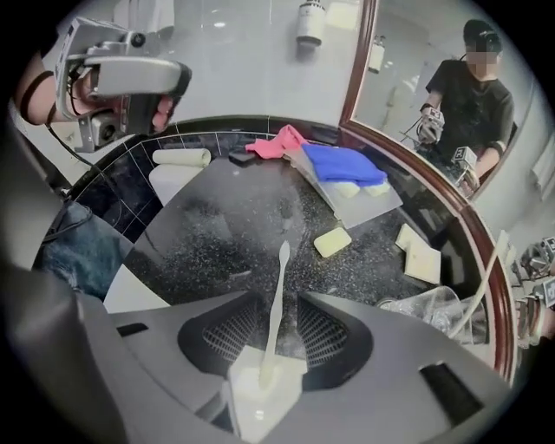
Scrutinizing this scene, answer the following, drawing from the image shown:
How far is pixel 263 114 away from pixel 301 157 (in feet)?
0.872

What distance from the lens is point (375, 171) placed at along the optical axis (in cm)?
22.1

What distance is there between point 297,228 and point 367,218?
11.9 centimetres

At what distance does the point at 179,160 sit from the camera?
1.709 ft

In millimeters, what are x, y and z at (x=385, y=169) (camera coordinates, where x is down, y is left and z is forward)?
(-142, -269, 263)

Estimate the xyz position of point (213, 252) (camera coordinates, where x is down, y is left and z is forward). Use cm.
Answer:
(4.1, 9.8, 18.3)

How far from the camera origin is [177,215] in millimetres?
221

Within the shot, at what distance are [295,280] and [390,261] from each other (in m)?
0.174

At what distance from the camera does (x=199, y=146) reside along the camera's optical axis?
0.515m

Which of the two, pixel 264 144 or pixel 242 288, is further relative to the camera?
pixel 264 144

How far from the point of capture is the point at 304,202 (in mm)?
254

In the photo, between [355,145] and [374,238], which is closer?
[374,238]

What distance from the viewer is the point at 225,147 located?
0.500 m

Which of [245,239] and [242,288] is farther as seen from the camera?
[245,239]

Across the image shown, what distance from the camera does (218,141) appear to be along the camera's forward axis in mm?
481

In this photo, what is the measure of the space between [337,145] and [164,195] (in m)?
0.874

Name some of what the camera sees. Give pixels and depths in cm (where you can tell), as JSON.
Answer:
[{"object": "white toothbrush", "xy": [284, 259], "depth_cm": 18.3}, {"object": "dark table", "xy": [217, 226], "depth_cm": 21.0}, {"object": "clear cup", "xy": [425, 307]}]

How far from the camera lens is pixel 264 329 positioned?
0.128m
